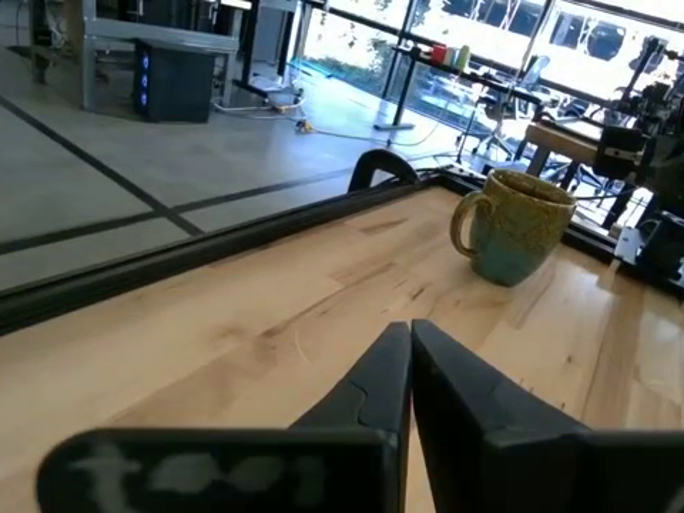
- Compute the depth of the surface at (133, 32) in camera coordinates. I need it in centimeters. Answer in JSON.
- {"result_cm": 327.0}
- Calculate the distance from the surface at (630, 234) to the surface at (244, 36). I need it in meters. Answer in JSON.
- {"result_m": 4.489}
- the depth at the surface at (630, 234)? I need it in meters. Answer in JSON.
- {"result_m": 0.719}
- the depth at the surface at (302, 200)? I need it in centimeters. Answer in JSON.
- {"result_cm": 293.4}
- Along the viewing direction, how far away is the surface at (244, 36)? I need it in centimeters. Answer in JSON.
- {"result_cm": 445.9}
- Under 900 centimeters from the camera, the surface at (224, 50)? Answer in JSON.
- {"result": true}
